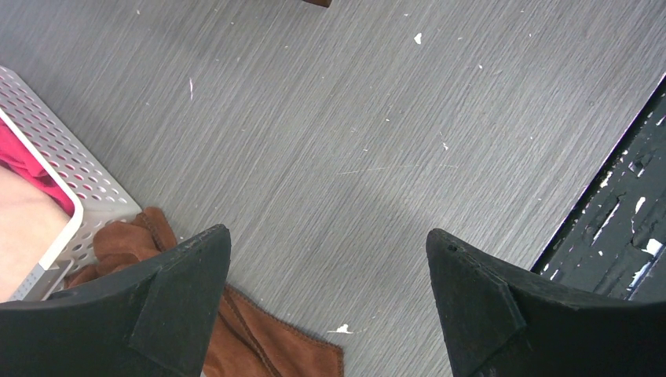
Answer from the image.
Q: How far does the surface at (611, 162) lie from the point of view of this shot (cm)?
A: 27.7 centimeters.
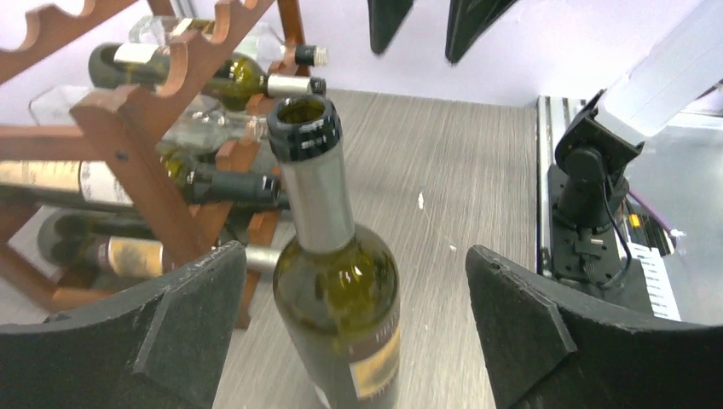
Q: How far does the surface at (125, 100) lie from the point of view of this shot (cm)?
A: 21.7 centimeters.
